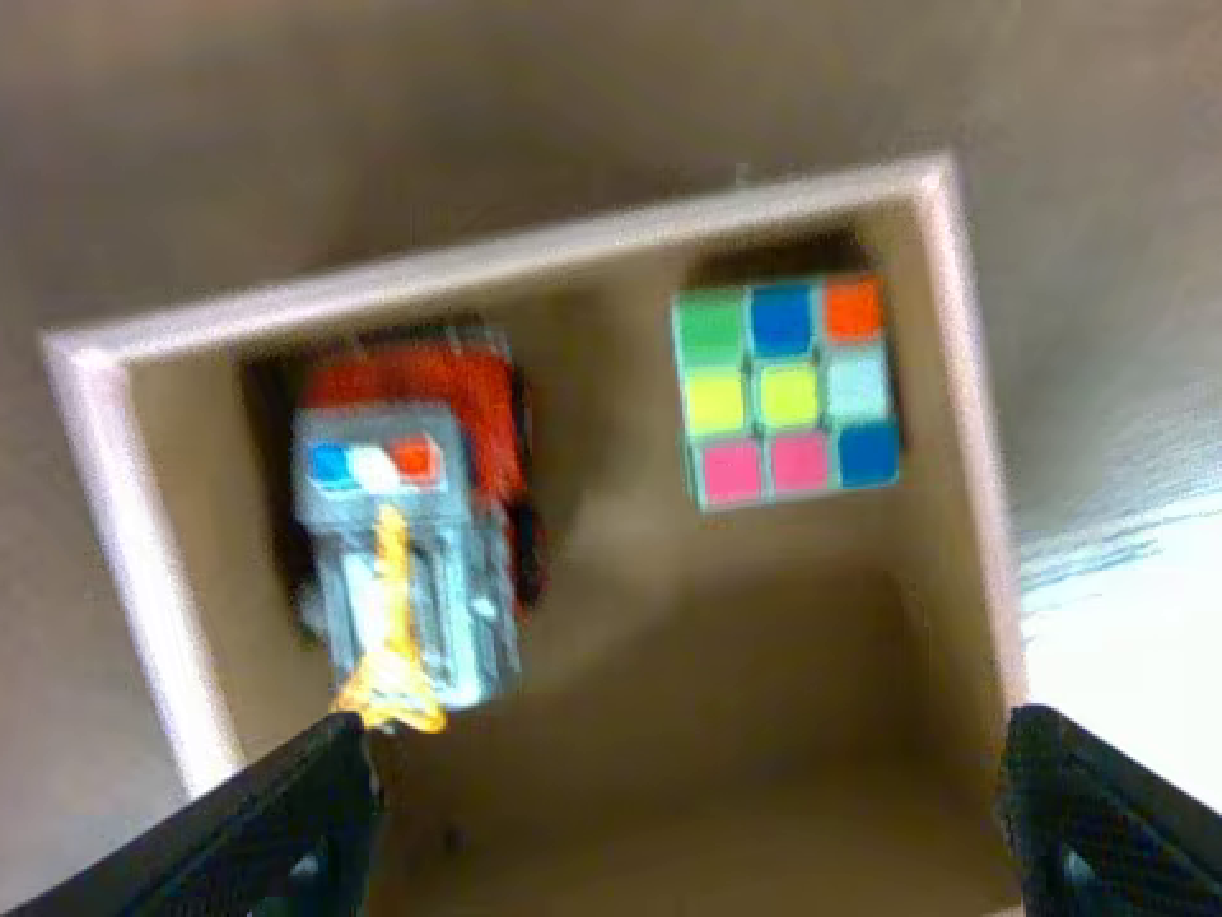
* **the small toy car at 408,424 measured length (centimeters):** 10.4
